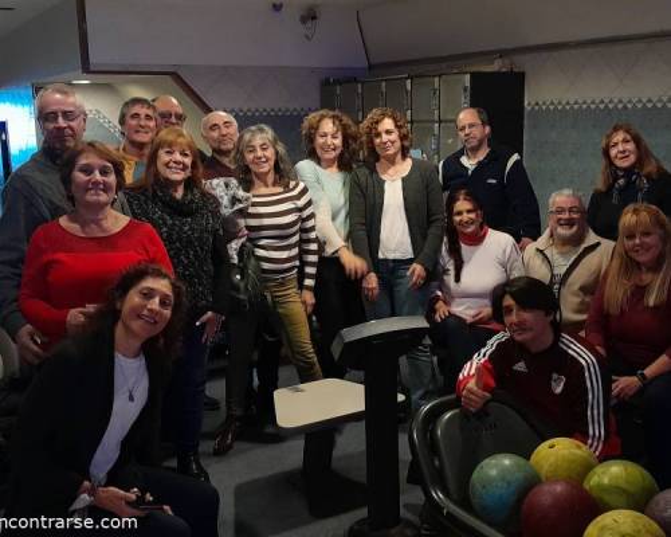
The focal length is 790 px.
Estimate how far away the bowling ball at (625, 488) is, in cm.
188.1
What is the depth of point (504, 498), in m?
1.94
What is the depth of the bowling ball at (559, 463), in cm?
199.8
